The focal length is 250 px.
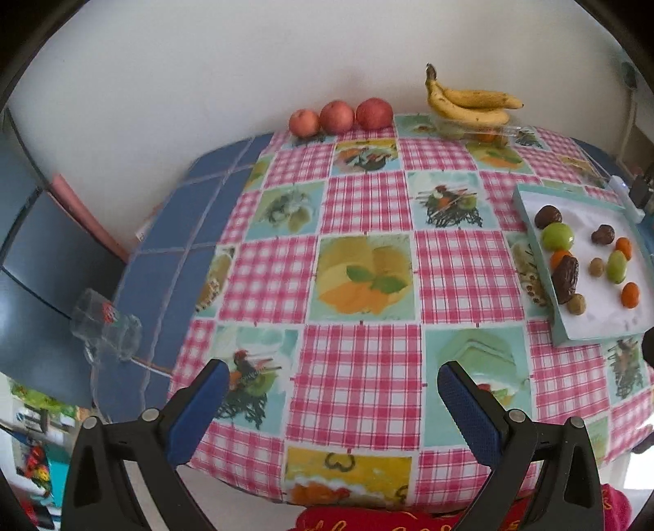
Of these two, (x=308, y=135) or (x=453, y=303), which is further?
(x=308, y=135)

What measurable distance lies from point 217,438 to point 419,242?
0.328 m

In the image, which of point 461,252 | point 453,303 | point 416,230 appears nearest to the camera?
point 453,303

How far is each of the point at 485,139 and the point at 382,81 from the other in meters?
0.260

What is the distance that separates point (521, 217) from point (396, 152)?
23.8cm

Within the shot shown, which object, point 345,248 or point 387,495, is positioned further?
point 345,248

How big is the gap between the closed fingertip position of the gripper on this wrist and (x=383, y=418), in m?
0.119

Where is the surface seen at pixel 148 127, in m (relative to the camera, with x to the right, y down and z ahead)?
(-0.579, -0.507, 0.510)

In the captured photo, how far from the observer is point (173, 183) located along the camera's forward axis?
2.341 ft

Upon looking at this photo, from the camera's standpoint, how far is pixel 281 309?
0.288 metres

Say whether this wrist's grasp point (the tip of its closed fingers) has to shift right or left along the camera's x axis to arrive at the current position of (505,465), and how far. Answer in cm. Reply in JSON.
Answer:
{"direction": "right", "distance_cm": 4.7}

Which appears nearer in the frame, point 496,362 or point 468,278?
point 496,362

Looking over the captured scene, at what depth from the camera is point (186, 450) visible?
0.060 metres

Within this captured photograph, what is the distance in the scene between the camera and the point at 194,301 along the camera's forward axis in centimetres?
32.7

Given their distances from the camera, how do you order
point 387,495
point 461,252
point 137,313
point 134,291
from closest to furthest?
1. point 387,495
2. point 461,252
3. point 137,313
4. point 134,291

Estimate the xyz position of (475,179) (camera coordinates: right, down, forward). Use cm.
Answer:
(22.5, -16.7, 31.8)

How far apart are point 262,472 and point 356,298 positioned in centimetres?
21.2

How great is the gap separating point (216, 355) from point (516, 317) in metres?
0.348

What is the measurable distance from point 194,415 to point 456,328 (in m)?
0.238

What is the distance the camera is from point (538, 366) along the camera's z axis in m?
0.183

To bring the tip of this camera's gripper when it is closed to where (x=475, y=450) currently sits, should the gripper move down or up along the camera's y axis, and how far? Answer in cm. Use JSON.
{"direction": "down", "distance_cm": 2.3}

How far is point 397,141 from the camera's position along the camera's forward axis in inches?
15.98

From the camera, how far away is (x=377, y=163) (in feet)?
1.239

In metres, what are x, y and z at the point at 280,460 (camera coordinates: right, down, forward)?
(-0.049, 0.167, 0.196)

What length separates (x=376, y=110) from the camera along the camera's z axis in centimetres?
40.5

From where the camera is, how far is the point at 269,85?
44.5 cm

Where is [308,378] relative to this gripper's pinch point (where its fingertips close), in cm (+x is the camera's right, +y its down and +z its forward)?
(-2.2, 5.6, 10.7)
